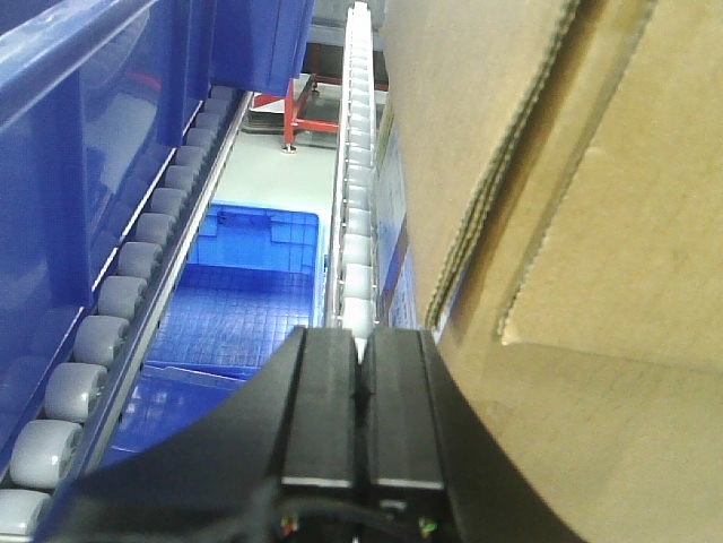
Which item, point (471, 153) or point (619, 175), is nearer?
point (619, 175)

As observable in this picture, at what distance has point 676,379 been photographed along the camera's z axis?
0.186 metres

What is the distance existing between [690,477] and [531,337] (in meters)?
0.107

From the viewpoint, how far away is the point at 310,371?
3.77 inches

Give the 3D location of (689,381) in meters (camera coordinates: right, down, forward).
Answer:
(0.113, 0.045, 0.187)

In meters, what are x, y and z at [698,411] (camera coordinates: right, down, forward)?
(0.120, 0.057, 0.193)

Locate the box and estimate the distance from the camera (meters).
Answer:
(565, 203), 0.144 meters

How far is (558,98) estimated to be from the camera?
0.461ft

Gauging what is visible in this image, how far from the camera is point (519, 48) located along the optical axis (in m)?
0.156

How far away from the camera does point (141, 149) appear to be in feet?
1.326

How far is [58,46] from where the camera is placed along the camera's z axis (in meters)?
0.205

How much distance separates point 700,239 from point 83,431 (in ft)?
0.959

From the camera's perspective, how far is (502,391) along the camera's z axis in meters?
0.188

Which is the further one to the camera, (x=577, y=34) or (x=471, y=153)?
(x=471, y=153)

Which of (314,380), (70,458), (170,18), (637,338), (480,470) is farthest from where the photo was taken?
(170,18)

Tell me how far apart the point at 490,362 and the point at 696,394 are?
0.073m

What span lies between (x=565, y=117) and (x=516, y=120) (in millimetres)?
14

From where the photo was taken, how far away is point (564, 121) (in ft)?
0.457
